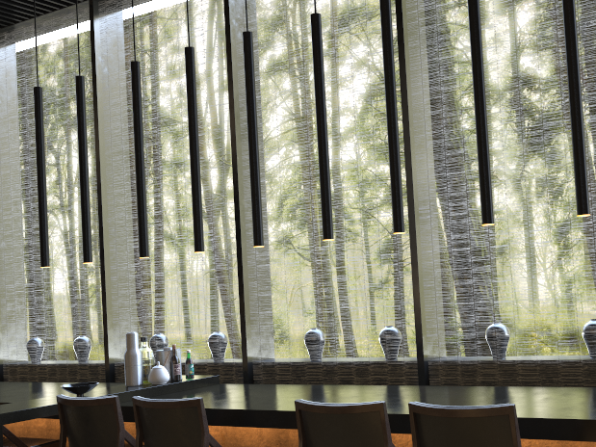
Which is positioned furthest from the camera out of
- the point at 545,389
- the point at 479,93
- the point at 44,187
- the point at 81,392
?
the point at 44,187

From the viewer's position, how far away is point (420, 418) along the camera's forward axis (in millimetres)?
3437

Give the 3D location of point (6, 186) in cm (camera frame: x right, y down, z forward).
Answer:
(-274, -35, 829)

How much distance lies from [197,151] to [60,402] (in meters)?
1.67

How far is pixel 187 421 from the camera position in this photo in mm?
4166

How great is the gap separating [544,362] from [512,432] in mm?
2115

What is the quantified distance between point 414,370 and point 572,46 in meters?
2.61

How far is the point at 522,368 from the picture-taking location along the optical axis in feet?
17.3

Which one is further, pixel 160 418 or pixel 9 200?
pixel 9 200

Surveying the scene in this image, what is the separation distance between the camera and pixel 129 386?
18.2 ft

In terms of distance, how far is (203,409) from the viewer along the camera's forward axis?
13.5 feet

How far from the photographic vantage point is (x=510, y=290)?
17.5ft

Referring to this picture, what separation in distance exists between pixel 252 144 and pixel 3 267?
13.9ft

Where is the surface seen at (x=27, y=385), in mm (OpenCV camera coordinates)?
(-2104, 1269, 6792)

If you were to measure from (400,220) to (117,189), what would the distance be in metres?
3.83

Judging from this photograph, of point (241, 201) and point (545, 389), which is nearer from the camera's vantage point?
point (545, 389)

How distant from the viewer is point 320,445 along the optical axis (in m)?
3.74

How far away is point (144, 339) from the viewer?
5735 mm

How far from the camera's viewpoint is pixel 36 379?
7966mm

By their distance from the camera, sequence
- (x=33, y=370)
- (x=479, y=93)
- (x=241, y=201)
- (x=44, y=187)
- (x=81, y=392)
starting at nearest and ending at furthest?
(x=479, y=93)
(x=81, y=392)
(x=44, y=187)
(x=241, y=201)
(x=33, y=370)

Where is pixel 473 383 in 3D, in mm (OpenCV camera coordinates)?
(1141, 1045, 5461)

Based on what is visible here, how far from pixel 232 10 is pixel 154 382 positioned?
2.96 metres

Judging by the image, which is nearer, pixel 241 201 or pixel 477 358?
pixel 477 358
